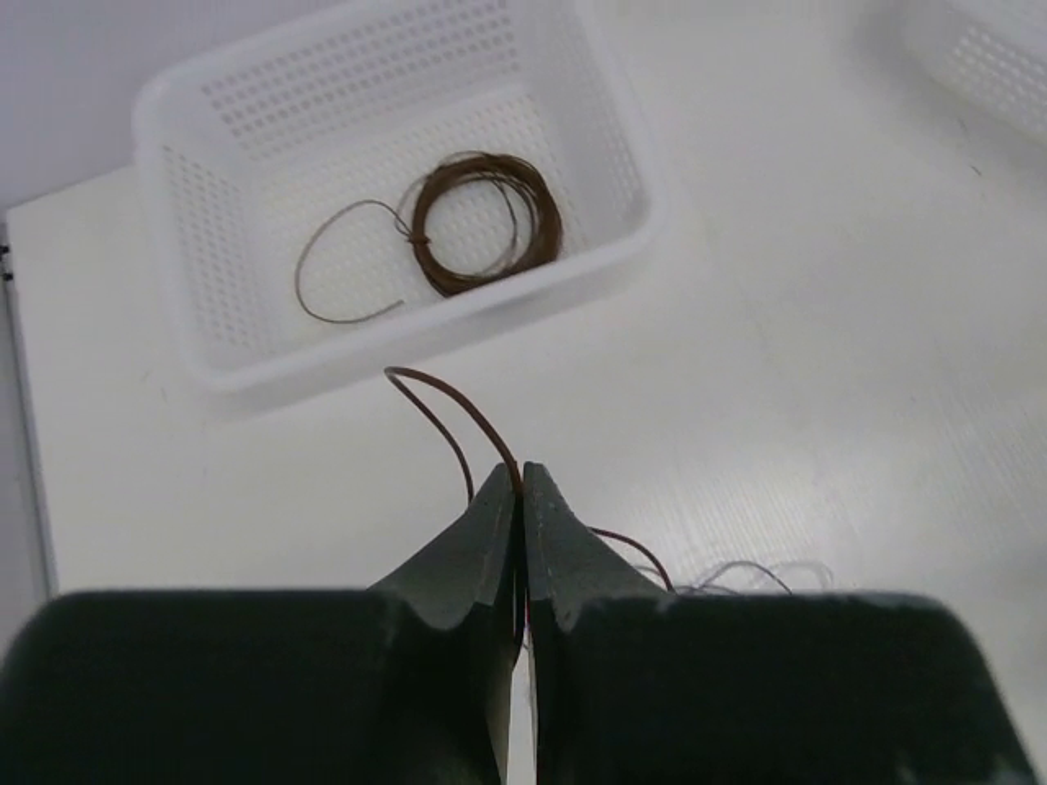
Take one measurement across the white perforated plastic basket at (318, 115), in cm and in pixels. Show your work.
Real size ~ 35.0 cm
Edge pixels: (157, 261), (626, 89)
Apparent size = sqrt((626 - 157)**2 + (261 - 89)**2) = 500 px
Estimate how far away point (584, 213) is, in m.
0.528
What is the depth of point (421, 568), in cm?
8.6
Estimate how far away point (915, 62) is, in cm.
53.6
